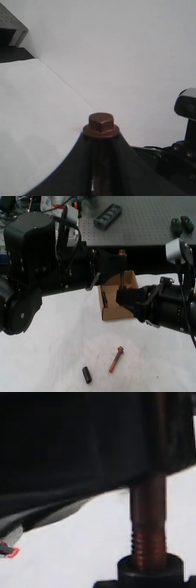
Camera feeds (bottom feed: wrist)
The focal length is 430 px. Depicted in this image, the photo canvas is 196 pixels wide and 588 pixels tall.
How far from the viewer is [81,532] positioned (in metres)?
0.651

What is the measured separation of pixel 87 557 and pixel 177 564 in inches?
19.33

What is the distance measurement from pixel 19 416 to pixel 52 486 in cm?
2.0

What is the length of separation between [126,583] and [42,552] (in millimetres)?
582

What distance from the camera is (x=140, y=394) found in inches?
3.92

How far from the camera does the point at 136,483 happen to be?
0.104 m

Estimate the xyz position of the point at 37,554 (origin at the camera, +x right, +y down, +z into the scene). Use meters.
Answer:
(-0.093, 0.100, 0.684)

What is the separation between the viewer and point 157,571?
0.106 m

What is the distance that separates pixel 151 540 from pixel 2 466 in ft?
0.153

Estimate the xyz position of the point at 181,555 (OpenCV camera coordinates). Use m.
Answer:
(0.095, 0.075, 0.483)

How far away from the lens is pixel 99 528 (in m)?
0.631

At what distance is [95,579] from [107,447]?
0.462 m

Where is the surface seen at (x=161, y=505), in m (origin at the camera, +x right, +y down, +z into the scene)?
(0.016, 0.004, 0.105)

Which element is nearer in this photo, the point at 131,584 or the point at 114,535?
the point at 131,584

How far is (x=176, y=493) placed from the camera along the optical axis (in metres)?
0.574

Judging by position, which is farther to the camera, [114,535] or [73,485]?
[114,535]

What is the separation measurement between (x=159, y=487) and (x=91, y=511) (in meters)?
0.578

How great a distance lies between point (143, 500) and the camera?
0.343 feet

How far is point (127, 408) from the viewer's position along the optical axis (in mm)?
100

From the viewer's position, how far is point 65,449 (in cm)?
11.1
